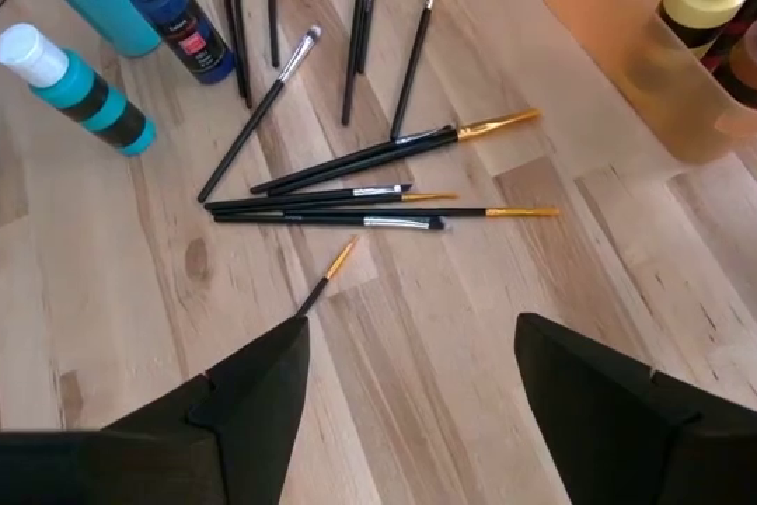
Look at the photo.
### A crop window starts centred on the image; to move it farther from the white cap near (x=30, y=55), should it slide left or right?
right

### Which side border of the image, left or right, has more space between it and the white cap near (x=30, y=55)?
right

